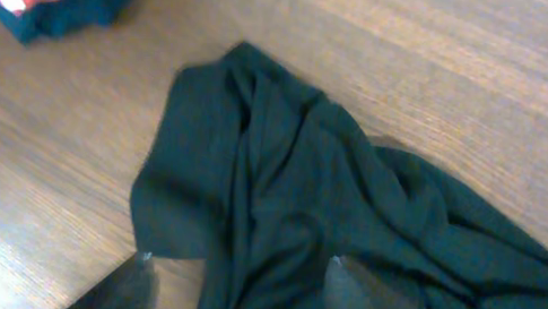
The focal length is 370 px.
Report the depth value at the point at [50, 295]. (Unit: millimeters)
Looks like 259 millimeters.

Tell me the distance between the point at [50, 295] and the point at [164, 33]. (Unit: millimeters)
Around 242 millimeters.

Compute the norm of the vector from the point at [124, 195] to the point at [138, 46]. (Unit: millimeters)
Roughly 142 millimeters in a straight line.

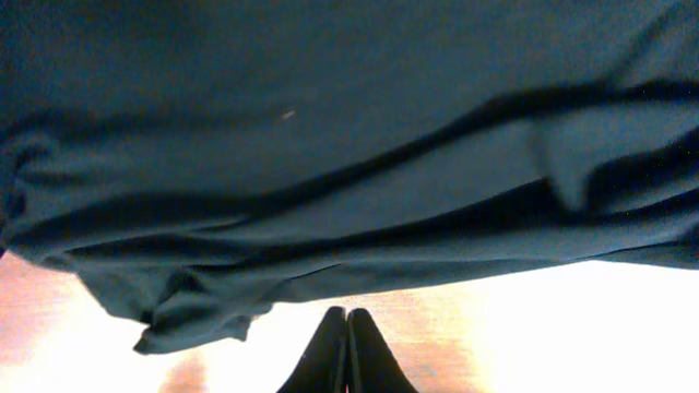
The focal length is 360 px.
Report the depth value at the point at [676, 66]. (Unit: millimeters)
Looks like 184 millimeters.

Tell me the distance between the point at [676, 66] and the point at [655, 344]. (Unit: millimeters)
Around 200 millimeters.

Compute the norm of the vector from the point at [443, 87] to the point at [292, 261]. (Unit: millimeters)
Roughly 174 millimeters in a straight line.

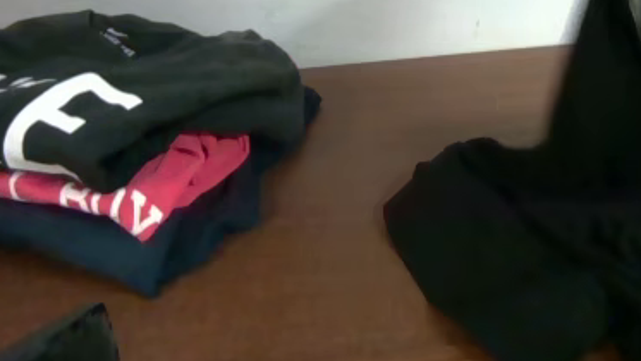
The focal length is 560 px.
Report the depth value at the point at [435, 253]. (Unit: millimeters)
Looks like 352 millimeters.

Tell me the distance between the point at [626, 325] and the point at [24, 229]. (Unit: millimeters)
Around 353 millimeters.

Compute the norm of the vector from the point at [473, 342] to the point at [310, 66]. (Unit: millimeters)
Roughly 405 millimeters in a straight line.

